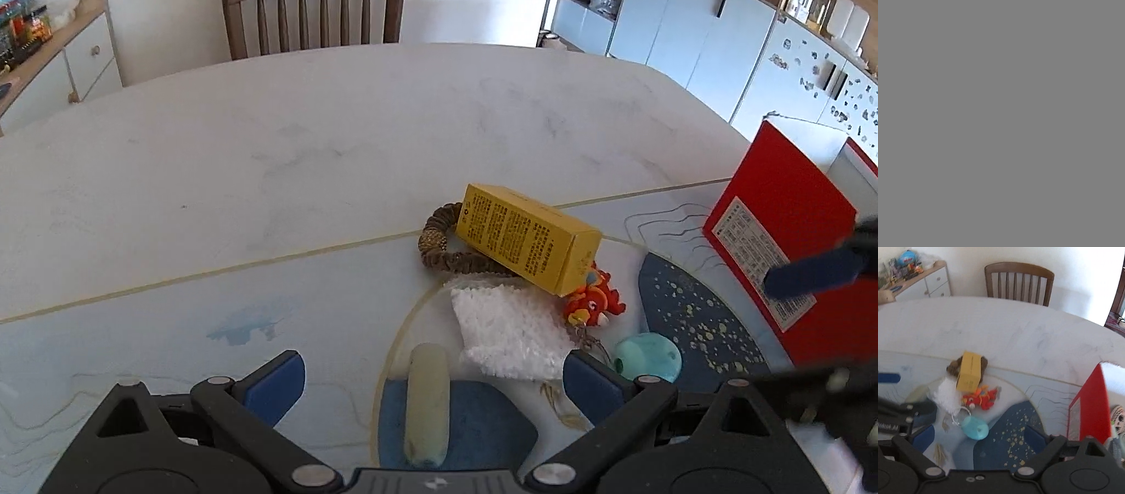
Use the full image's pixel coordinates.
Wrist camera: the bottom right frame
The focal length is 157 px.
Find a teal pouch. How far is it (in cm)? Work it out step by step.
Position in the image: (975, 428)
Opposite edges: (965, 416), (984, 438)
Size in the image = √((984 − 965)² + (438 − 416)²) = 29 px
Physical size ≈ 4.0 cm
Distance = focal length × physical size ÷ size in the image = 157 × 4.0 ÷ 29 = 21.7 cm
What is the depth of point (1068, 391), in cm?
24.9
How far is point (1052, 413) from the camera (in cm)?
23.1
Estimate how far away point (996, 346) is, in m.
0.322
